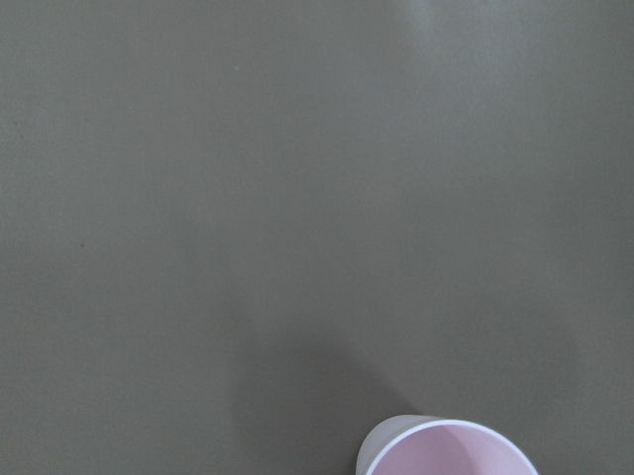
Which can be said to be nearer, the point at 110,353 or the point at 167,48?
the point at 110,353

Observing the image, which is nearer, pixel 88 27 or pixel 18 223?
pixel 18 223

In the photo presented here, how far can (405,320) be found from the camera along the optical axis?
0.28 metres

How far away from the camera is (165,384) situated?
27.0cm

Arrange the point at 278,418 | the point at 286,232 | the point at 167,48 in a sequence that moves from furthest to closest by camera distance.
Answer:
1. the point at 167,48
2. the point at 286,232
3. the point at 278,418

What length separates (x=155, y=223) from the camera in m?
0.29

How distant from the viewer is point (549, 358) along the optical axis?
0.28 metres

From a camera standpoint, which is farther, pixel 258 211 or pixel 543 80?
pixel 543 80

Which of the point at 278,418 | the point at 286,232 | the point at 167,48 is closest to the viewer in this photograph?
the point at 278,418

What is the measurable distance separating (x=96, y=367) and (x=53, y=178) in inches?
4.77

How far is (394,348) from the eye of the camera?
0.914ft

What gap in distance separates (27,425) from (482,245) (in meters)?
0.29

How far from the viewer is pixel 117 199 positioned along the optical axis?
0.29 meters

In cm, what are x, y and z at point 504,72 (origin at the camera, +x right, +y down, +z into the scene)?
(13.0, -11.6, 31.9)

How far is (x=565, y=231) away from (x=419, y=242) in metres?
0.10

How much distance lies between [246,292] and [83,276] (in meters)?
0.10

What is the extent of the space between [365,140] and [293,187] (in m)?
0.06

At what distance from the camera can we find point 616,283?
0.29m

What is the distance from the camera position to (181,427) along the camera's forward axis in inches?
10.46

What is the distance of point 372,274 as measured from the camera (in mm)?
287

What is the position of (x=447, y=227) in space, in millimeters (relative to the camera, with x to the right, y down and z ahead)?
(83, -8, 295)

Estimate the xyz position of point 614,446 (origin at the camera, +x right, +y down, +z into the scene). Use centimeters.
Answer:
(17.8, 12.4, 27.4)

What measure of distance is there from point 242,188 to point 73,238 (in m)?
0.11
